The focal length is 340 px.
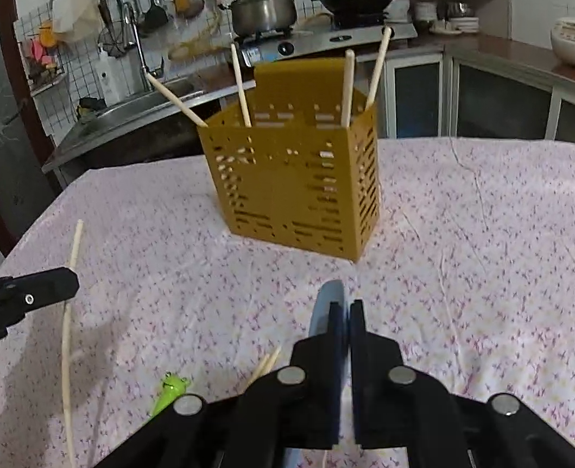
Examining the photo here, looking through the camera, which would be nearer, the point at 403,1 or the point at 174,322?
the point at 174,322

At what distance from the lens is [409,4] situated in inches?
53.23

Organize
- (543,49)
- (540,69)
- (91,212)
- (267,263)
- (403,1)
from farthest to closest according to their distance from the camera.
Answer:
(403,1) > (543,49) > (540,69) > (91,212) > (267,263)

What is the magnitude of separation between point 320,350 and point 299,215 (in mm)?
218

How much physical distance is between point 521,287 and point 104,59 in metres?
1.547

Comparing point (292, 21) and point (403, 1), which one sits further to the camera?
point (403, 1)

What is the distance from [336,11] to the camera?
1125mm

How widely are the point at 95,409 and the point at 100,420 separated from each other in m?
0.013

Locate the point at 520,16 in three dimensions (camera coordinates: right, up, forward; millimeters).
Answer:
(1094, 1083, 1082)

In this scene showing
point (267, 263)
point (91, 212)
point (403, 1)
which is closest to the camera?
point (267, 263)

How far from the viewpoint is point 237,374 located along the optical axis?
23.7 cm

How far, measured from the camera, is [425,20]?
1400 mm

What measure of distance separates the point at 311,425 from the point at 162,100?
113.5 cm

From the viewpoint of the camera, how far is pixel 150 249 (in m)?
0.374

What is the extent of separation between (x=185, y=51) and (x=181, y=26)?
11.9 cm

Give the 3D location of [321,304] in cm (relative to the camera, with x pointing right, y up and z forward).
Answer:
(1.2, -2.6, 12.4)

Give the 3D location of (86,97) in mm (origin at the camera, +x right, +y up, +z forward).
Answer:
(-939, 590, 1223)

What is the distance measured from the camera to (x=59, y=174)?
0.858m

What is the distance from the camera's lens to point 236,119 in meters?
0.336

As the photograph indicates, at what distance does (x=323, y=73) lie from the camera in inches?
11.05

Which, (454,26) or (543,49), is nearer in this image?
(543,49)

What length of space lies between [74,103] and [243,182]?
1.409 meters

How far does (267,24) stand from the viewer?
1.007m
